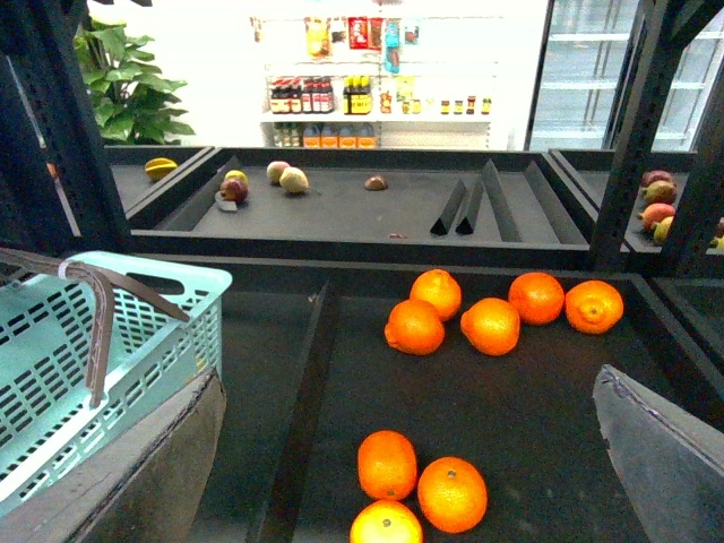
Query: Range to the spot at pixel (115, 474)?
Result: approx. 6.8 centimeters
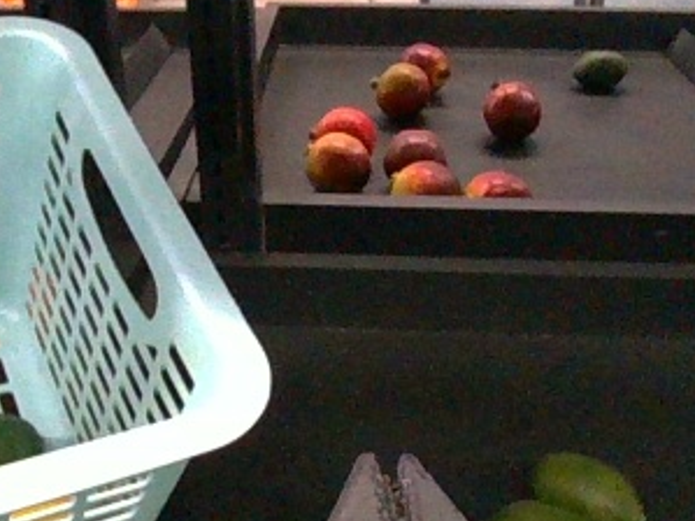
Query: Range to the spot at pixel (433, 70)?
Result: approx. 148.3 centimeters
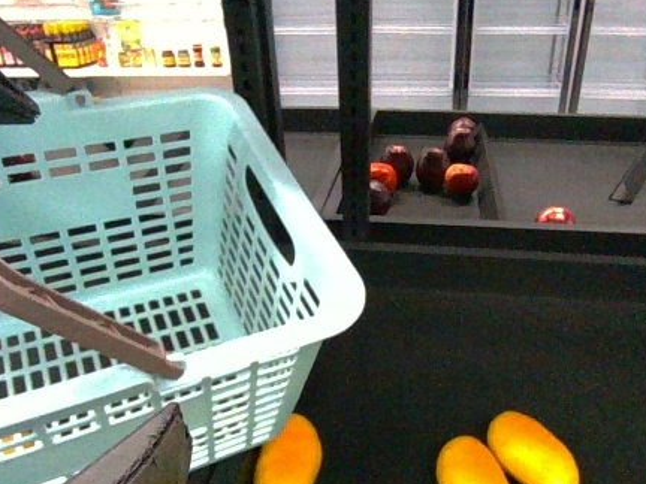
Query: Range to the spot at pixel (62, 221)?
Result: approx. 50.9 centimeters
